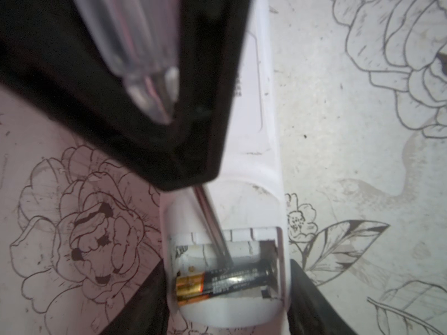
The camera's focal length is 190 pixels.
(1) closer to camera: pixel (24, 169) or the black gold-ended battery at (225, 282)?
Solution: That's the black gold-ended battery at (225, 282).
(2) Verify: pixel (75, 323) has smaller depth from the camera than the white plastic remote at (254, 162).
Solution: No
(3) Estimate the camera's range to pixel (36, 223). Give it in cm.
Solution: Maybe 10.8 cm.
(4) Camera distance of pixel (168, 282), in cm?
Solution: About 8.5 cm from the camera.
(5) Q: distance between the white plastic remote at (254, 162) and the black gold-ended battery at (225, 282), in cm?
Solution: approx 4.9 cm
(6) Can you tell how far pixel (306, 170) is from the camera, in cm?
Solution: Maybe 9.5 cm.
